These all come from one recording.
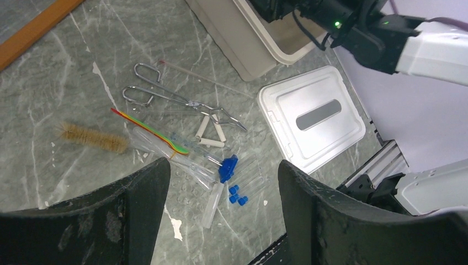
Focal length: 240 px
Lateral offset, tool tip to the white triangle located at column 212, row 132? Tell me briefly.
Around 1.4 inches left.

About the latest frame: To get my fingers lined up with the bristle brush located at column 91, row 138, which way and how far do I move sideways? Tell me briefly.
Something like 8.1 inches left.

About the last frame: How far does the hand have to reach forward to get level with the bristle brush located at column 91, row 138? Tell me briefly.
5.2 inches or so.

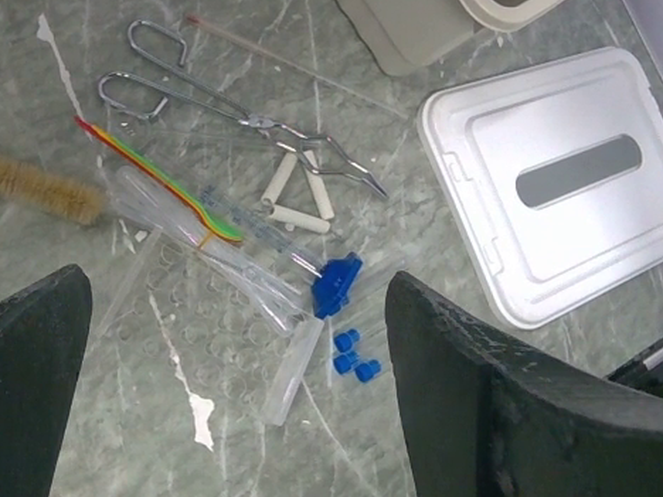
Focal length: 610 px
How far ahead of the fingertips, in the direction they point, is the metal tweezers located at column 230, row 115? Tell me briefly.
The metal tweezers located at column 230, row 115: 10.6 inches.

